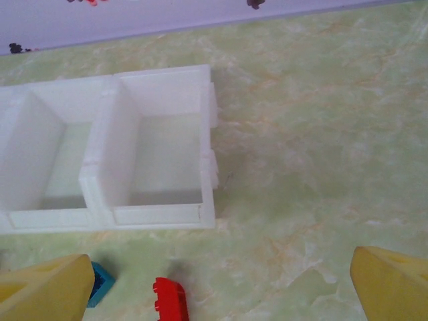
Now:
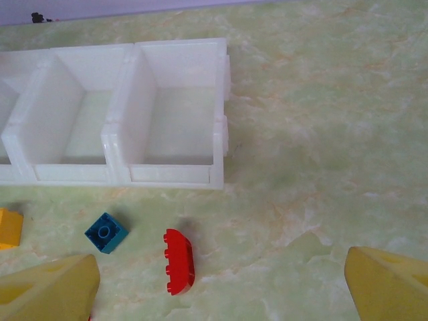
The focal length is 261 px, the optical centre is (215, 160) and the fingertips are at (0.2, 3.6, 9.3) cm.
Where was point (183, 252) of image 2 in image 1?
[174, 303]
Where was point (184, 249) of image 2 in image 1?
[176, 299]
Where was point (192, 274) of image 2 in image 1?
out of view
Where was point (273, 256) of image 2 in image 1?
[274, 299]
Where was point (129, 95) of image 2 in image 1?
[108, 131]
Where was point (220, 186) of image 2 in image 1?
[211, 225]
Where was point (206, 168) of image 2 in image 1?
[196, 206]
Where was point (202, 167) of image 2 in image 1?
[191, 206]
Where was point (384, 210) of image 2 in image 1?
[390, 240]
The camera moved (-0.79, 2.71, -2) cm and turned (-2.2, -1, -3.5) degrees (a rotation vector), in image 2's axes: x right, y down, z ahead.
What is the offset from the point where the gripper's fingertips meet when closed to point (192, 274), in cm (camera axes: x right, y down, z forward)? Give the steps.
In image 1: out of view, so can't triangulate
Depth ≈ 26.9 cm
Right of the camera = (x - centre x) · depth / focal length = (192 - 215) · 26.9 / 261 = -2.4 cm
Down from the camera = (y - centre y) · depth / focal length = (274 - 160) · 26.9 / 261 = 11.7 cm
From the fingertips = (right, down, depth) - fingertips = (-2.4, 11.7, 26.9) - (0.2, 3.6, 9.3) = (-2.6, 8.1, 17.6) cm
Between the fingers? no
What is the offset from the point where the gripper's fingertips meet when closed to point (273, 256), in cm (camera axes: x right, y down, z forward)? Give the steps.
In image 1: (274, 299)
Lens distortion: small
Without the rotation = (274, 299) rotated by (2.2, 1, 3.5) degrees = (269, 290)
Shift in y = 290 - 256 = 34 px
Pixels from centre = 290 - 160 = 130 px
Depth = (focal length · move down - pixels from centre · move ahead) / shift = (261 · 2.71 - 130 · (-2)) / 34 = (707.31 - (-260)) / 34 = 967.31 / 34 = 28.5 cm
Right of the camera = (x - centre x) · depth / focal length = (273 - 215) · 28.5 / 261 = 6.3 cm
Down from the camera = (y - centre y) · depth / focal length = (256 - 160) · 28.5 / 261 = 10.5 cm
From the fingertips = (right, down, depth) - fingertips = (6.3, 10.5, 28.5) - (0.2, 3.6, 9.3) = (6.1, 6.9, 19.2) cm
Between the fingers? no
